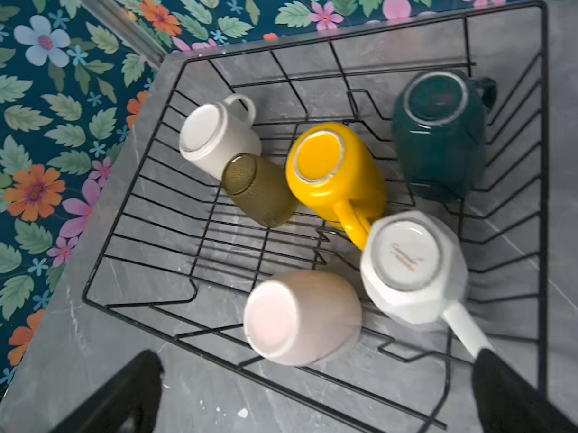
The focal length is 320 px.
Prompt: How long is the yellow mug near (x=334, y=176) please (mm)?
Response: 111 mm

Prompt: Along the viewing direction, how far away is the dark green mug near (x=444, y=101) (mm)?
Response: 239 mm

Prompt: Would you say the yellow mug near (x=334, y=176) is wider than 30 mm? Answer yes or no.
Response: yes

